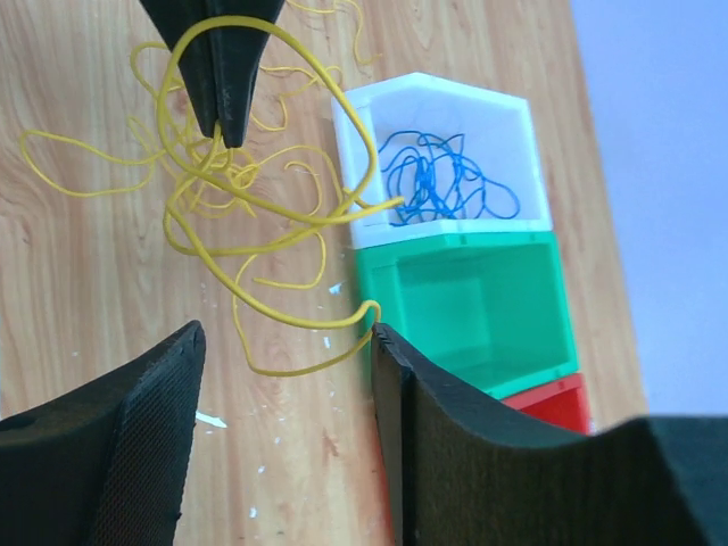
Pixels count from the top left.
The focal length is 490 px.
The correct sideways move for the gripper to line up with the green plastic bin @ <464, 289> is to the right.
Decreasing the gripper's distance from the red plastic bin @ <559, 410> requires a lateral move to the right.
